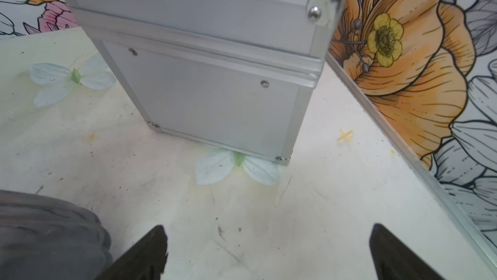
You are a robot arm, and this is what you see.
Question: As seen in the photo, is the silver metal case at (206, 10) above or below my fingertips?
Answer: Above.

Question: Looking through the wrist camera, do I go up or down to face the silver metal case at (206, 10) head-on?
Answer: Up.

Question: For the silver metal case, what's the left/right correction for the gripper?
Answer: Left: 3.2 centimeters.

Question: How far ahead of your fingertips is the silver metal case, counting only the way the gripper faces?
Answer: 5.1 centimeters.

